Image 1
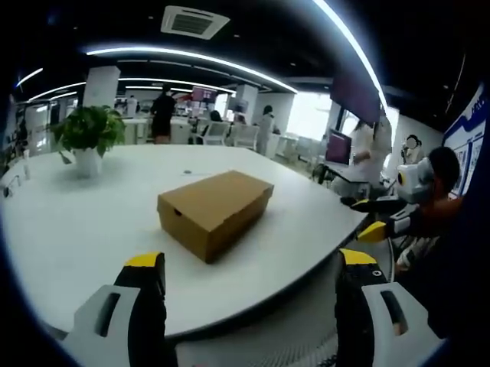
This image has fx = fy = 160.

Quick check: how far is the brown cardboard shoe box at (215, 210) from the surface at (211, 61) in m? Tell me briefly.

approx 4.9 meters

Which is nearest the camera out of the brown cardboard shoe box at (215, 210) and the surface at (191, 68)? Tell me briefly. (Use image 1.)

Looks like the brown cardboard shoe box at (215, 210).

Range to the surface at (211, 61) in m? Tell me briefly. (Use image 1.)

Around 3.6 meters.

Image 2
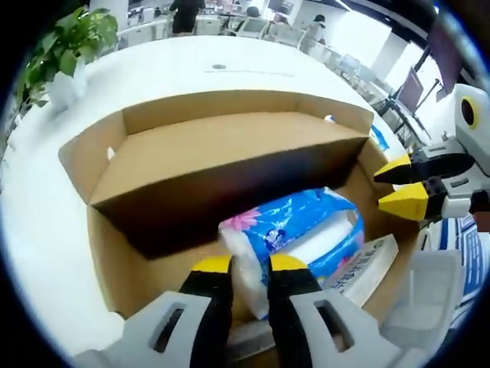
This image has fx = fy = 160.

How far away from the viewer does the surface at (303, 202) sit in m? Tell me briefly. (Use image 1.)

Estimated at 0.6 meters.

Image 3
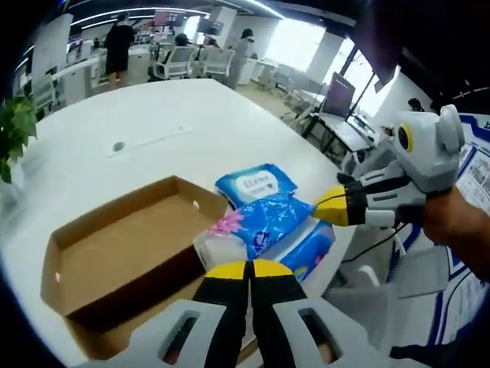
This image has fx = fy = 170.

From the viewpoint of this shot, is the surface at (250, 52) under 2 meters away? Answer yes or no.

No.

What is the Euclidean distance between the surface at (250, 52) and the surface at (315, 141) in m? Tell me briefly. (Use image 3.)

Approximately 2.3 meters.

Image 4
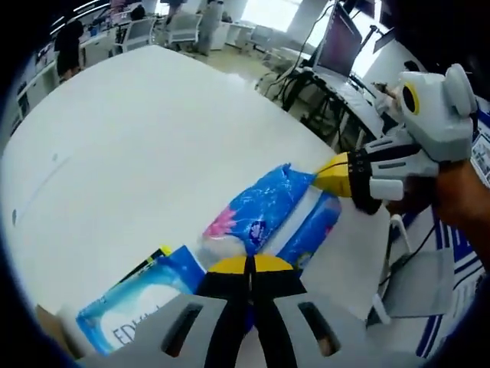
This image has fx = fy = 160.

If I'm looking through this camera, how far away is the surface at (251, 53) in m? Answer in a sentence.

The surface at (251, 53) sits about 3.1 meters away.

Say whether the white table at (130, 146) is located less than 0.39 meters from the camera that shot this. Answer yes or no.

Yes.

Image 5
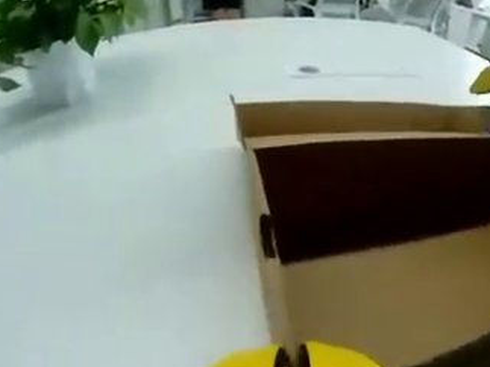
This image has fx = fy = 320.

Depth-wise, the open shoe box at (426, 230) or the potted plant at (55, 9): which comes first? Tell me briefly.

Should be the open shoe box.

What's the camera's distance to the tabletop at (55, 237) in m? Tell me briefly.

Maybe 0.3 meters.

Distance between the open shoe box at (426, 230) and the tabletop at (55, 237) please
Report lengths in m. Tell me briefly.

Approximately 0.4 meters.

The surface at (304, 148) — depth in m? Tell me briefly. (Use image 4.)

Close to 0.3 meters.

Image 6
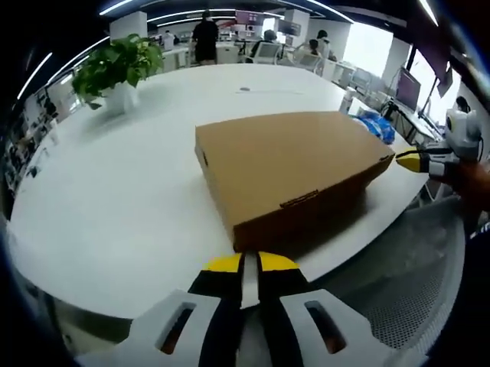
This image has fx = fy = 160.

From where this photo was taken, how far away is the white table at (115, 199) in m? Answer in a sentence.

I'd estimate 0.2 meters.

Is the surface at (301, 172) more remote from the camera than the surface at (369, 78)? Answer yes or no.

No.

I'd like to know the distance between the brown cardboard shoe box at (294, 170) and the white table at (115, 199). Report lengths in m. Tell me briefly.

Around 0.3 meters.

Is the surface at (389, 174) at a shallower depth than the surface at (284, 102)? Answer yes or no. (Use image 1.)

Yes.

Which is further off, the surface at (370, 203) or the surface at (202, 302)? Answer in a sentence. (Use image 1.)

The surface at (370, 203) is deeper.

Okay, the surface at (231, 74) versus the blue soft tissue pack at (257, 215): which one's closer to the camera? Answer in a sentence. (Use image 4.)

The nearer one is the blue soft tissue pack at (257, 215).

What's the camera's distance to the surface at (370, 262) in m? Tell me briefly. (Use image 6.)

Approximately 0.2 meters.

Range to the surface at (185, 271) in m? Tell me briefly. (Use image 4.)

Looks like 0.1 meters.

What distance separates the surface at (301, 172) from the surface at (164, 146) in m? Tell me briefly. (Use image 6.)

About 0.3 meters, straight-line.

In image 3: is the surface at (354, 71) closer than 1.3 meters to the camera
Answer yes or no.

No.

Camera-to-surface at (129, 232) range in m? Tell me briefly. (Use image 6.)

0.2 meters.

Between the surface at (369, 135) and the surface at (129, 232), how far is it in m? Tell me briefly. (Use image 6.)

~0.4 meters

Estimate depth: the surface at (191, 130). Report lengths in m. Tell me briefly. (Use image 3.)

Looks like 0.5 meters.

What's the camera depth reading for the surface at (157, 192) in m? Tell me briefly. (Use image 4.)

Close to 0.2 meters.

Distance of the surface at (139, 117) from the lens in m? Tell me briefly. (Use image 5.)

About 0.5 meters from the camera.

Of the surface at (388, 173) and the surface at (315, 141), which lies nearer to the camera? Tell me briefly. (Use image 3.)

Should be the surface at (388, 173).

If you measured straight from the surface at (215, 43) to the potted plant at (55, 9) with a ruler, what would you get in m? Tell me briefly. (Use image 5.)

Around 0.4 meters, point to point.

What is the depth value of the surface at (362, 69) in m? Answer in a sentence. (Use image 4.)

That's 2.4 meters.

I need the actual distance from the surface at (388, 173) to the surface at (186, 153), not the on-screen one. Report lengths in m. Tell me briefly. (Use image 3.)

Just about 0.4 meters.

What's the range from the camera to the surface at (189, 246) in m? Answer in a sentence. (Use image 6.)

It's about 0.2 meters away.

